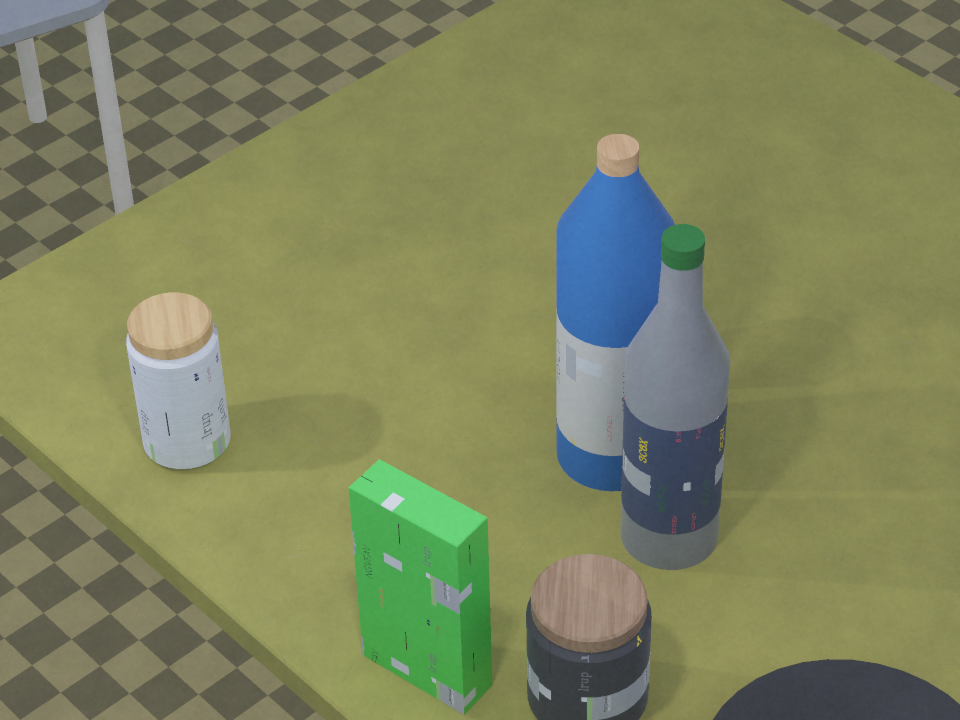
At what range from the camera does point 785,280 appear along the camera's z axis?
2.082m

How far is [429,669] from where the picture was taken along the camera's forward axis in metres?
1.737

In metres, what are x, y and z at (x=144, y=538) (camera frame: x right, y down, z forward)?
(-0.262, 0.139, 1.879)

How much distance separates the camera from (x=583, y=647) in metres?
1.653

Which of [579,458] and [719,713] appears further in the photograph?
[579,458]

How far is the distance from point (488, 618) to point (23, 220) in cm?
203.7

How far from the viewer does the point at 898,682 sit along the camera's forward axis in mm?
1731

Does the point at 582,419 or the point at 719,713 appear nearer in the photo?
the point at 719,713

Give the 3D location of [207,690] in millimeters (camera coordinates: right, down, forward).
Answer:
(-331, 402, 2928)

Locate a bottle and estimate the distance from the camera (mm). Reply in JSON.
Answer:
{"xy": [603, 307], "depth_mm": 1771}

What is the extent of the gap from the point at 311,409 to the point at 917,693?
0.555 metres

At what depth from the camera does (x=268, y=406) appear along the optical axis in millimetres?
1982

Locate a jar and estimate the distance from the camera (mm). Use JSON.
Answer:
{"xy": [588, 641], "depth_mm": 1649}

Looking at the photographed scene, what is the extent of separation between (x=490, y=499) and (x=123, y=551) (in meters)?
1.292

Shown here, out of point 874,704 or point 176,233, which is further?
point 176,233

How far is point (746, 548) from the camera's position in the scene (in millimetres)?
1857

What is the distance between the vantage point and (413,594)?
1.691 m

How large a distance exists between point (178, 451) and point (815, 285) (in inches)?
22.48

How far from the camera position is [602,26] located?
2361 mm
